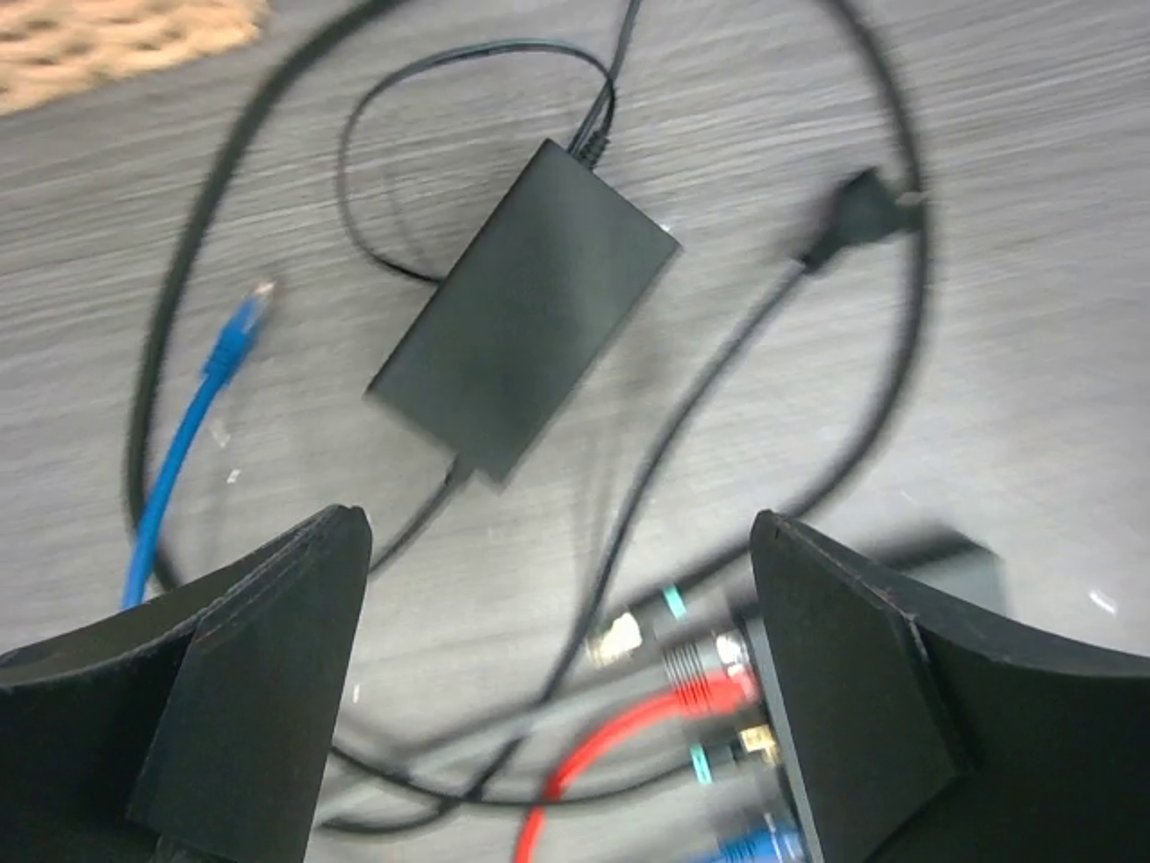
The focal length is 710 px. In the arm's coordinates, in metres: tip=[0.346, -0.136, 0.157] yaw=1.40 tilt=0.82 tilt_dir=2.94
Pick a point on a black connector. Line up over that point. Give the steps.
Black connector: at (868, 214)
Spot straight below the gripper: (553, 462)
Error right in the picture ~ 0.114 m
Error up in the picture ~ 0.092 m
Picture right, in the arm's axes = (cos(yaw), sin(yaw)) = (cos(1.40), sin(1.40)) = (0.170, 0.985)
Picture up, in the arm's axes = (-sin(yaw), cos(yaw)) = (-0.985, 0.170)
Move = error right * picture right + error up * picture up = 0.114 * (0.170, 0.985) + 0.092 * (-0.985, 0.170) = (-0.071, 0.128) m
New position = tip + move = (0.346, -0.136) + (-0.071, 0.128) = (0.275, -0.008) m
Length of the move = sqrt((-0.071)**2 + 0.128**2) = 0.146 m
Lined up already (within 0.02 m)? 0.146 >= 0.02, so no
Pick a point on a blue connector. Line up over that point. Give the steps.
Blue connector: at (241, 331)
Spot straight below the gripper: (553, 462)
Error right in the picture ~ -0.113 m
Error up in the picture ~ 0.050 m
Picture right, in the arm's axes = (cos(yaw), sin(yaw)) = (cos(1.40), sin(1.40)) = (0.170, 0.985)
Picture up, in the arm's axes = (-sin(yaw), cos(yaw)) = (-0.985, 0.170)
Move = error right * picture right + error up * picture up = -0.113 * (0.170, 0.985) + 0.050 * (-0.985, 0.170) = (-0.068, -0.103) m
New position = tip + move = (0.346, -0.136) + (-0.068, -0.103) = (0.278, -0.239) m
Length of the move = sqrt((-0.068)**2 + (-0.103)**2) = 0.123 m
Lined up already (within 0.02 m)? 0.123 >= 0.02, so no
